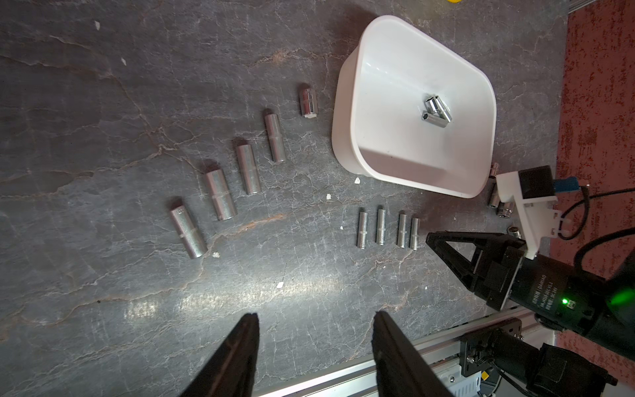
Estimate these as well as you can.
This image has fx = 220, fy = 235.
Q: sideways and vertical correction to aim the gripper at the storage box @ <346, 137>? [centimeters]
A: 3.3cm right, then 3.5cm up
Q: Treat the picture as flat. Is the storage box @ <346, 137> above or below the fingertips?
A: above
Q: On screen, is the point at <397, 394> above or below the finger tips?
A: below
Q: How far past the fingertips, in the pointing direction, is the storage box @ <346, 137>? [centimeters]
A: 17.1cm
